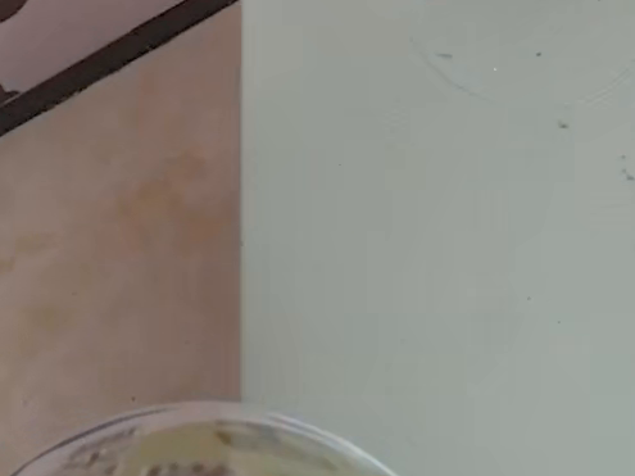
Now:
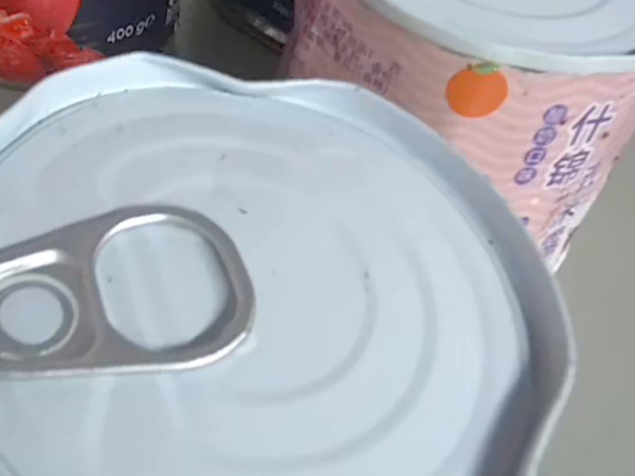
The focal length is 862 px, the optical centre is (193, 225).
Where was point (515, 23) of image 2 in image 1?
out of view
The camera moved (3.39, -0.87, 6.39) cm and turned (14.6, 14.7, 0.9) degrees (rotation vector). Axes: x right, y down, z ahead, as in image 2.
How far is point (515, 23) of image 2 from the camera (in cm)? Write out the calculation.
Same point in image 1: out of view, so can't triangulate
Depth ≈ 14.4 cm
